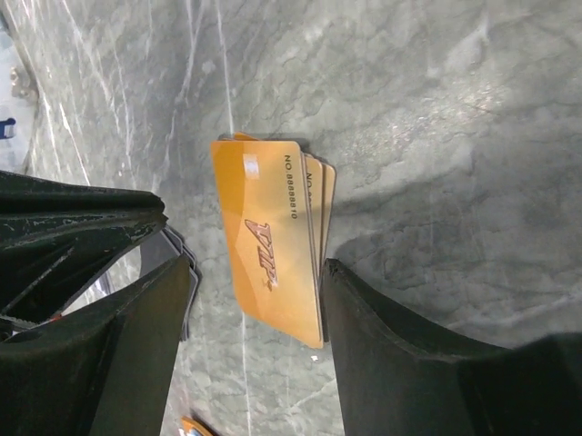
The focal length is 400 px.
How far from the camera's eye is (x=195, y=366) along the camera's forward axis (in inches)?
10.96

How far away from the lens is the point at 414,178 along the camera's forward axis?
0.12 metres

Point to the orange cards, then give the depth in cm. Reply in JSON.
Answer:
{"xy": [269, 241], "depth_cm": 16.9}

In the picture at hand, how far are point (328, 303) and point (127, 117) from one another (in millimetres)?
170

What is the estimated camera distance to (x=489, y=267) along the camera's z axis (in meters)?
0.11

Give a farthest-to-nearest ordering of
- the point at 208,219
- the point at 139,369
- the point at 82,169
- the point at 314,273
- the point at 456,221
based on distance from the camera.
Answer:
the point at 82,169, the point at 208,219, the point at 314,273, the point at 456,221, the point at 139,369

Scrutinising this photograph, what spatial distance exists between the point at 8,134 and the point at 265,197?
1.031 feet

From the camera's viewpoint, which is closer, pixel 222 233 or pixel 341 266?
pixel 341 266

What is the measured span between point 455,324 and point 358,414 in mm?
49

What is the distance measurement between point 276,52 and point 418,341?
10.8 cm

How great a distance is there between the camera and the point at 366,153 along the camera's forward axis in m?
0.13

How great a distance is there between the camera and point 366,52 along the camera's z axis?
11.6cm

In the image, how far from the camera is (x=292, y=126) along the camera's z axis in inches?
5.69

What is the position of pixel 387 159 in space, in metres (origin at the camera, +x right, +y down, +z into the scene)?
(0.030, -0.018, 0.123)

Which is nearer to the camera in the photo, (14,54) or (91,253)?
(91,253)

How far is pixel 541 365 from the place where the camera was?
1.45 inches

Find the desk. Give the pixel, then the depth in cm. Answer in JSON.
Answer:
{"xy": [469, 136], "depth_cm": 10.4}

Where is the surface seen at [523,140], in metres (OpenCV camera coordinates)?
(0.055, -0.019, 0.097)

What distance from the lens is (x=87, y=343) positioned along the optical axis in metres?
0.07
